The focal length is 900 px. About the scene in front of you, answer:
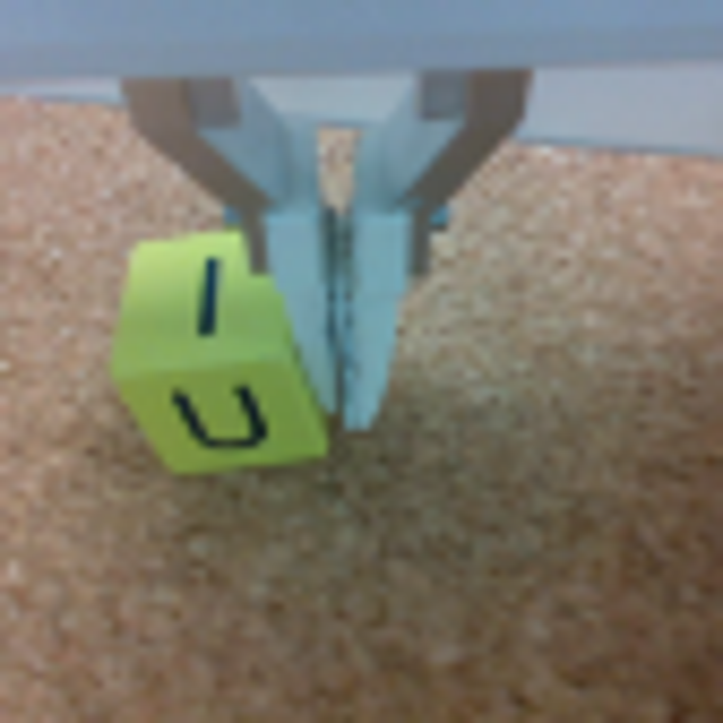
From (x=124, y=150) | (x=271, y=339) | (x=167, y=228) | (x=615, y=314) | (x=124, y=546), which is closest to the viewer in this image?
(x=271, y=339)

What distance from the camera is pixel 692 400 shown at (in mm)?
193

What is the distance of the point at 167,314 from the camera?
16.3cm

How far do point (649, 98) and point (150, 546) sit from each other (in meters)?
0.17

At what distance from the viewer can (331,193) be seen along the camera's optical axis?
0.24 m

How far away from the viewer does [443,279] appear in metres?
0.22

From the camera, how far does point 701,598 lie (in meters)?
0.17

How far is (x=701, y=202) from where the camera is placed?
22.9 centimetres

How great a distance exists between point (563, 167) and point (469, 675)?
0.14m

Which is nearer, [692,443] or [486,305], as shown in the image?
[692,443]

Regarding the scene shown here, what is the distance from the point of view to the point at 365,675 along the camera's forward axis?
16.1 centimetres

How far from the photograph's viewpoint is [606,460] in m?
0.18

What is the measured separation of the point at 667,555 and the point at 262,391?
8.2 centimetres

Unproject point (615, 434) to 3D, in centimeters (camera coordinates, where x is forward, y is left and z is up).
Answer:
(18.8, -5.1, -1.5)

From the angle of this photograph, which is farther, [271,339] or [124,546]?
[124,546]

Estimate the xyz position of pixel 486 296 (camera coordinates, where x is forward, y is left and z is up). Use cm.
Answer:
(21.5, -2.8, 1.6)

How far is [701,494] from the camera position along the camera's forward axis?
17.9cm

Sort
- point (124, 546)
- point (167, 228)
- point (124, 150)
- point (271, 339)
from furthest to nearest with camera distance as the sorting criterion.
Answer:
point (124, 150) > point (167, 228) > point (124, 546) > point (271, 339)

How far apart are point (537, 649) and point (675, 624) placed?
0.03m

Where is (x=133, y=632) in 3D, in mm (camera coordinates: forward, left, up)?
(169, 44, -50)

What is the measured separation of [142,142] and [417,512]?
0.471ft

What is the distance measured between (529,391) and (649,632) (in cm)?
5.6

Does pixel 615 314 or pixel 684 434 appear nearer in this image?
pixel 684 434
